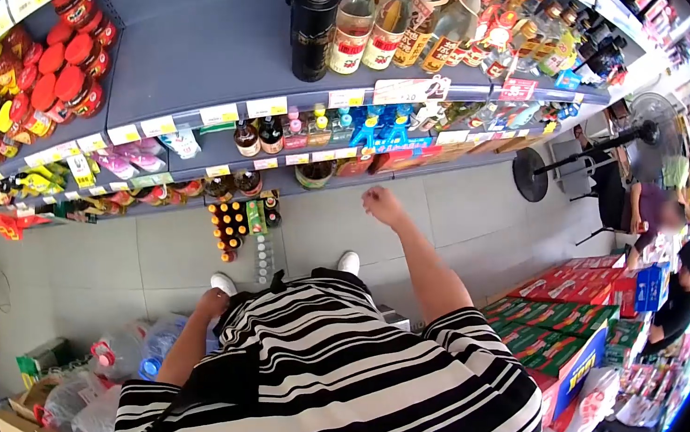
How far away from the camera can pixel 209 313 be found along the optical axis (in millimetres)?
544

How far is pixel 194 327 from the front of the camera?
1.566 feet

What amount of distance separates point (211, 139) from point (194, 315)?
561 millimetres

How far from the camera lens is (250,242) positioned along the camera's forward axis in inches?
50.48

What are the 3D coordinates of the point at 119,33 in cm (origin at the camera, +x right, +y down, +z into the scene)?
(-53.5, -43.2, 42.3)

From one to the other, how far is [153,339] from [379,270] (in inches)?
45.95

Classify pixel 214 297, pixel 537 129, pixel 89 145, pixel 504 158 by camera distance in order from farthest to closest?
1. pixel 504 158
2. pixel 537 129
3. pixel 214 297
4. pixel 89 145

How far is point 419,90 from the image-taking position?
1.836 ft

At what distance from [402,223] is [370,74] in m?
0.30

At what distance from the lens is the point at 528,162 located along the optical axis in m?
1.66

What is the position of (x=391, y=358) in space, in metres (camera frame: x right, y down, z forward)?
(0.051, 0.144, 0.265)

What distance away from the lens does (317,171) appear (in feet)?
3.31

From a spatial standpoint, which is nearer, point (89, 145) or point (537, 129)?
point (89, 145)

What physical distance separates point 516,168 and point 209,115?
182.4 cm

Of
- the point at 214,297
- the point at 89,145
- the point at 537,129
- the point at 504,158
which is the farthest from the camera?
the point at 504,158

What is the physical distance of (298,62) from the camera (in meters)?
0.46

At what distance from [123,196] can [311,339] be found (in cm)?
108.7

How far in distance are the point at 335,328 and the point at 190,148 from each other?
68.8 cm

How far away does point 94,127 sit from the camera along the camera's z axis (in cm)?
40.4

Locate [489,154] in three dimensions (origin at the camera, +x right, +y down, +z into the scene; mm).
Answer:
(845, -324, 1480)

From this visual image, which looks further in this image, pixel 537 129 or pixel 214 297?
pixel 537 129

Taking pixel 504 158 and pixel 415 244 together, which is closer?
pixel 415 244

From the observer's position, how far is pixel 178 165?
78.9cm
